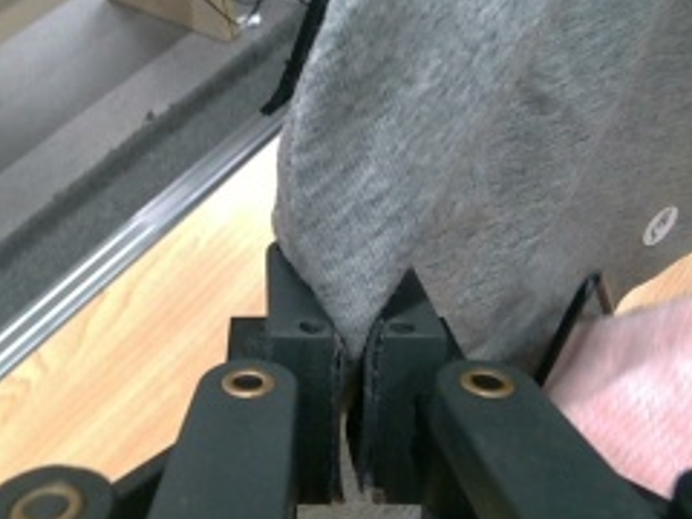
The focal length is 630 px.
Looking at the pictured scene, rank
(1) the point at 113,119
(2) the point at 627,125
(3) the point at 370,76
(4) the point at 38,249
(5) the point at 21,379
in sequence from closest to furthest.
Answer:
(3) the point at 370,76 < (2) the point at 627,125 < (5) the point at 21,379 < (4) the point at 38,249 < (1) the point at 113,119

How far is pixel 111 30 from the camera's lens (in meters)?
1.707

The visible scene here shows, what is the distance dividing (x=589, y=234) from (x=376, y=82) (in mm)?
85

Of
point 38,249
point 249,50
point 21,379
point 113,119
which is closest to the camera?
point 21,379

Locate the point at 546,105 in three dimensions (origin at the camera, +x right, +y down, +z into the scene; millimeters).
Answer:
(32, -25, 106)

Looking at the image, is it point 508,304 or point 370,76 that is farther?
point 508,304

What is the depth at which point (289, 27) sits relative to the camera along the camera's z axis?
161.8 centimetres

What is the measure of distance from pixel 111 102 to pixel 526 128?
61.94 inches

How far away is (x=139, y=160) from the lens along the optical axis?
1.367 m

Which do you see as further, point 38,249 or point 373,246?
point 38,249

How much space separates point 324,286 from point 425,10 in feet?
0.128

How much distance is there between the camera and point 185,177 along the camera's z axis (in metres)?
1.318

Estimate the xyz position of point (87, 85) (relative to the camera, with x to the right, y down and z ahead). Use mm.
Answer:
(-677, -459, 1561)

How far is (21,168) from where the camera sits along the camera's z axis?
1.390 m

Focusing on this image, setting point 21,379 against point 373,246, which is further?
point 21,379

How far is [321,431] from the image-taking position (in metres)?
0.084

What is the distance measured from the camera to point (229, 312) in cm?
38.0

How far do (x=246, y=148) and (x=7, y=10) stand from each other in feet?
1.797

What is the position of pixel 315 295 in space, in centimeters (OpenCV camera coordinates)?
(-0.5, 0.5, 9.1)

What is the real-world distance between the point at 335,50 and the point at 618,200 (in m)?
0.093

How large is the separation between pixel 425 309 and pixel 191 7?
66.83 inches

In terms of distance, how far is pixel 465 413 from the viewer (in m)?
0.069

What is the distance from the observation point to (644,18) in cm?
10.5
